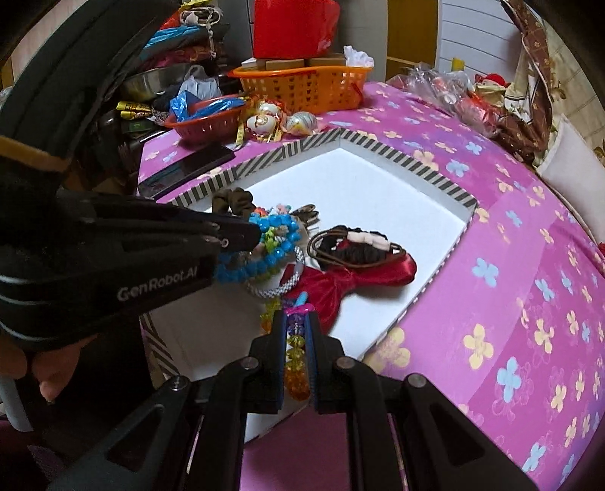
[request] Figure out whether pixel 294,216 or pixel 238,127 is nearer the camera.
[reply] pixel 294,216
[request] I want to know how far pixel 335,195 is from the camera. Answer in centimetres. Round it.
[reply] 26 centimeters
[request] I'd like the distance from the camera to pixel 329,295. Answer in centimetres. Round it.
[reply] 16 centimeters
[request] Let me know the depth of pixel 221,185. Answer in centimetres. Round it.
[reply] 25 centimeters
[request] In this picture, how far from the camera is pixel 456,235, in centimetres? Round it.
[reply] 21 centimeters
